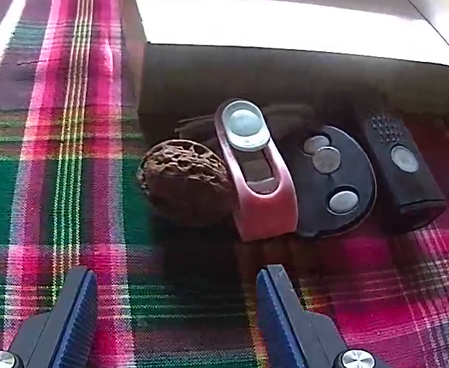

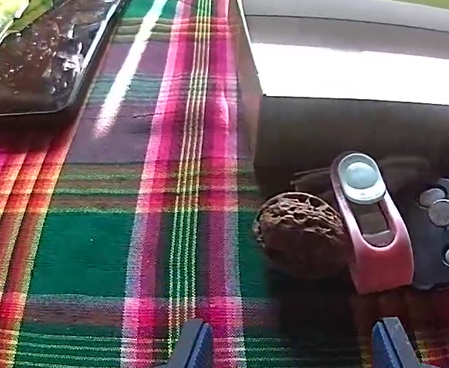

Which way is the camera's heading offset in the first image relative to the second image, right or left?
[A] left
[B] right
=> [B] right
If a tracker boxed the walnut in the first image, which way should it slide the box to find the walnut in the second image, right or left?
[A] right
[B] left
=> [A] right
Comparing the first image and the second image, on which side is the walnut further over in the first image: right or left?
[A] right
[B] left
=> [B] left
